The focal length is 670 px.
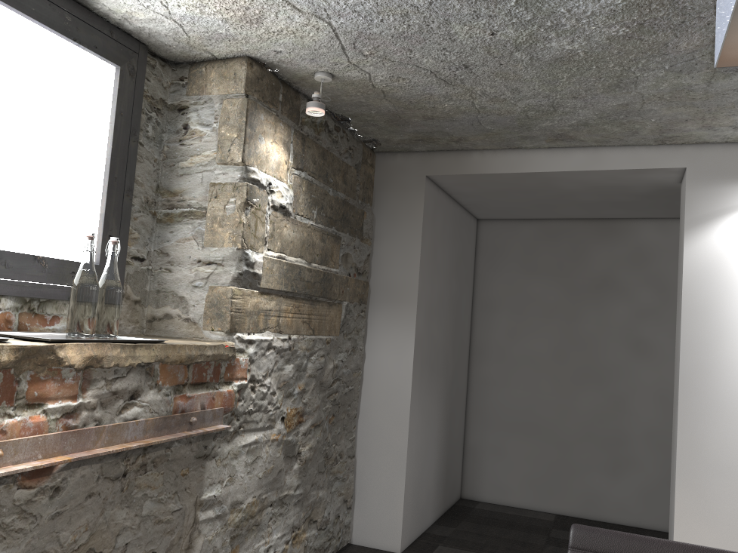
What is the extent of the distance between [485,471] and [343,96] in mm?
2990

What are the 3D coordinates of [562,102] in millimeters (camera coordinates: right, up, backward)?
(803, 721, -2775)

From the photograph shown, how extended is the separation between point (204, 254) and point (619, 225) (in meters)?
3.12

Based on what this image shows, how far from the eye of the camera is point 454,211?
14.0 ft

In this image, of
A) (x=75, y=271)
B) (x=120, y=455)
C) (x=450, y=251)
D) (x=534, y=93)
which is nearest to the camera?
(x=120, y=455)

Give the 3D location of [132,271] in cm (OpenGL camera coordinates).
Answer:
(-87, 2, -248)

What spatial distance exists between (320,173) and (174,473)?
58.7 inches

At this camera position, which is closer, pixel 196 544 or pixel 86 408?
pixel 86 408

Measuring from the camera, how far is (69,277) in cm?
219

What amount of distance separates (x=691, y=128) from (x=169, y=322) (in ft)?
7.80

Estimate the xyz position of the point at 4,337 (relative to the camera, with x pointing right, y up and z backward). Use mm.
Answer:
(-849, -143, -1565)

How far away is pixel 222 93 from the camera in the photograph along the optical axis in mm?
2532

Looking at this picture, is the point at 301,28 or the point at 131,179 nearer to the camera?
the point at 301,28

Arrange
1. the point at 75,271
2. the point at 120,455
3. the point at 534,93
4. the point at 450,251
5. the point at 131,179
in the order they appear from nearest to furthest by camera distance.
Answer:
the point at 120,455, the point at 75,271, the point at 131,179, the point at 534,93, the point at 450,251

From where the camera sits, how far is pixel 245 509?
2.54 m

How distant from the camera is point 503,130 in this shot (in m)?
3.19

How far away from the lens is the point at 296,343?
290cm

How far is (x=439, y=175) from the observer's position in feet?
11.9

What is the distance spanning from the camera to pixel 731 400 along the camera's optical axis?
3.03 meters

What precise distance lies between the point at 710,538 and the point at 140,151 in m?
2.94

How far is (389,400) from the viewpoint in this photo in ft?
11.8

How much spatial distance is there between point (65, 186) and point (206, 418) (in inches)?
35.2

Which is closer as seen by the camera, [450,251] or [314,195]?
[314,195]
